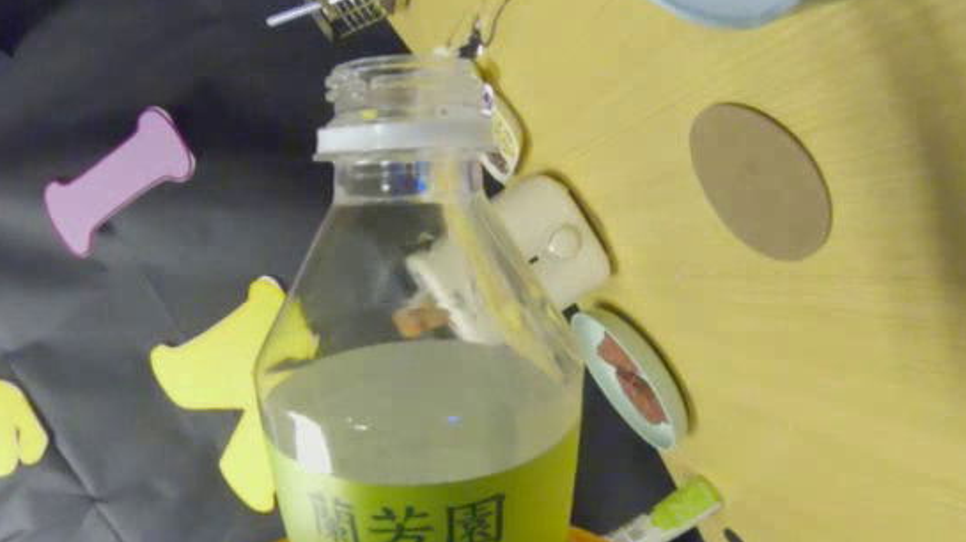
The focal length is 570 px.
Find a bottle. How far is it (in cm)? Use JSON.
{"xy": [415, 365], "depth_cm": 8.5}
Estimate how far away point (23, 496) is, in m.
0.851
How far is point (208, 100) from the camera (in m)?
0.803
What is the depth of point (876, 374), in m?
0.264
